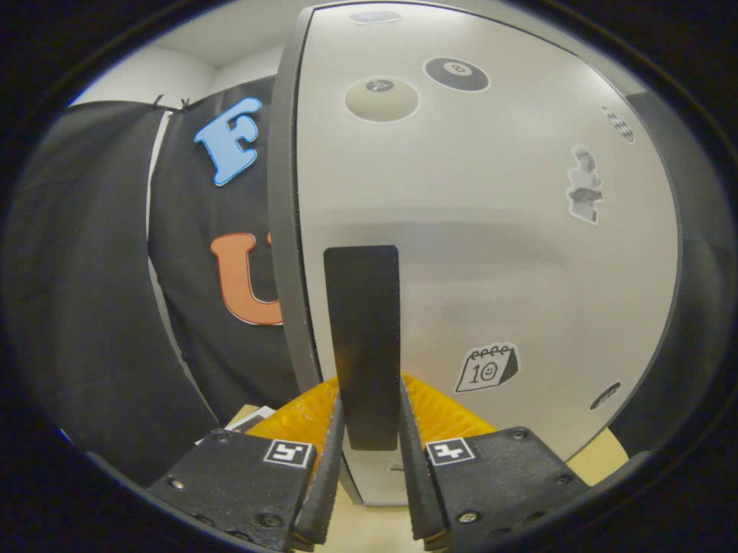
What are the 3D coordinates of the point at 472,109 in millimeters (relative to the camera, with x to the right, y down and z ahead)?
(60, -112, 105)

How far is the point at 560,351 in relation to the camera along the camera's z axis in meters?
0.14

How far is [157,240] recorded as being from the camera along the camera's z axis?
629 millimetres

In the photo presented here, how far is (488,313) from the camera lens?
13.3cm

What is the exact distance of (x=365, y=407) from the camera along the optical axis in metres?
0.11

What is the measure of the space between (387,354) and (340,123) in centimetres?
14.2

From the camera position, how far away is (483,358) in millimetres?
140

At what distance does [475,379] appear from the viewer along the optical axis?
144 millimetres

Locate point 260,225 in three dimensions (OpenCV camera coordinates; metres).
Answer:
(-0.294, -0.163, 0.634)

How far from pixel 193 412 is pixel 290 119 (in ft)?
3.52

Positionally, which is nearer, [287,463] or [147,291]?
[287,463]

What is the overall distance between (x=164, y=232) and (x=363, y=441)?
0.90 meters

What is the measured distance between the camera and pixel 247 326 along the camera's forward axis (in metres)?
0.64

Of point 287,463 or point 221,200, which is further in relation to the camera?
point 221,200

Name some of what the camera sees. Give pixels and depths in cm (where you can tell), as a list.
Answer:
- calendar sticker [486, 368]: 14.1 cm
- pale ball sticker [380, 98]: 11.2 cm
- shoe cabinet door [479, 230]: 12.4 cm
- black billiard-ball sticker [457, 74]

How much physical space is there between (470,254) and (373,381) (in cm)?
8.9

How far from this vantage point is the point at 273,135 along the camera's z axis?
0.404ft

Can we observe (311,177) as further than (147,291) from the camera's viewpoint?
No
